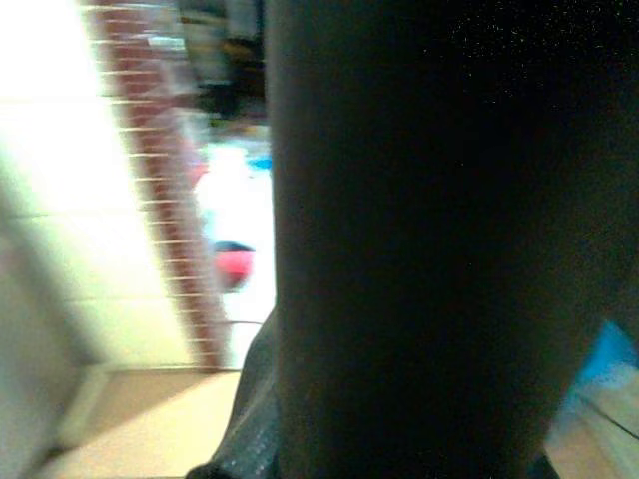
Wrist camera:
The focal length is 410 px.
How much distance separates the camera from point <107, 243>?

87.5 centimeters

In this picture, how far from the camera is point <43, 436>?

83.6 centimeters

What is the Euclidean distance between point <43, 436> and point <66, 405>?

7.7 centimeters

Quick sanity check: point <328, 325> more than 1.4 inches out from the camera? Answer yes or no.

yes

